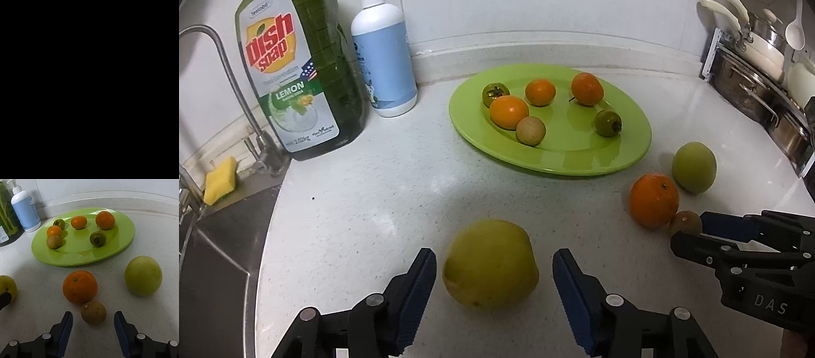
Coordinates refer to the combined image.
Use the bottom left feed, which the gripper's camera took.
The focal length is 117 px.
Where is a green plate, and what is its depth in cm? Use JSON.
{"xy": [127, 241], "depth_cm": 17.9}
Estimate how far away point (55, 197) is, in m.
0.283
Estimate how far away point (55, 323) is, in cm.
13.8
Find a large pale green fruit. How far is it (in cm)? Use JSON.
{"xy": [143, 275], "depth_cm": 11.8}
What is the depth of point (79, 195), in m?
0.279
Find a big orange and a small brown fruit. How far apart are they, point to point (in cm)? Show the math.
Big orange: pixel (79, 286), depth ~ 12.6 cm
Small brown fruit: pixel (93, 313), depth ~ 11.7 cm
Gap across the image ~ 3.1 cm
Depth gap = 12.6 - 11.7 = 0.9 cm
Total distance = sqrt(gap across the image**2 + depth gap**2) = sqrt(3.1**2 + 0.9**2) = 3.2 cm
